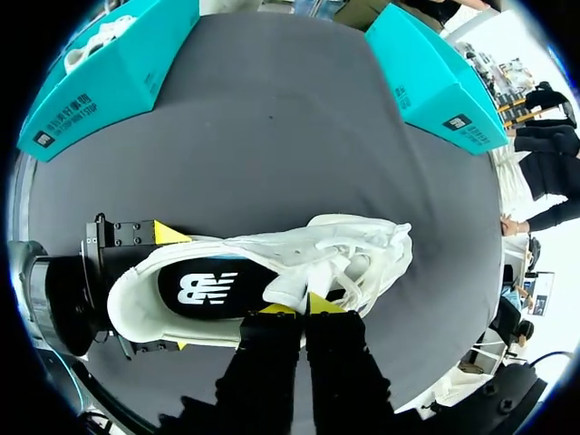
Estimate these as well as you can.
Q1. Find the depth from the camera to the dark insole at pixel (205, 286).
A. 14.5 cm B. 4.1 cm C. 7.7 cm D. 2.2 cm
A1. A. 14.5 cm

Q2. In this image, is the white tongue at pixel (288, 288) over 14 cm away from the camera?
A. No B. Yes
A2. A. No

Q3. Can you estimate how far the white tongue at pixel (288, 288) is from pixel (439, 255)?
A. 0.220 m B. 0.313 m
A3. B. 0.313 m

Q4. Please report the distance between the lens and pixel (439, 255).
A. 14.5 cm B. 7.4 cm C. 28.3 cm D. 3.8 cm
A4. C. 28.3 cm

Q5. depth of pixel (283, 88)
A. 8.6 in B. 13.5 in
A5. A. 8.6 in

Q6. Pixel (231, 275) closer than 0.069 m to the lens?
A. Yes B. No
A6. B. No

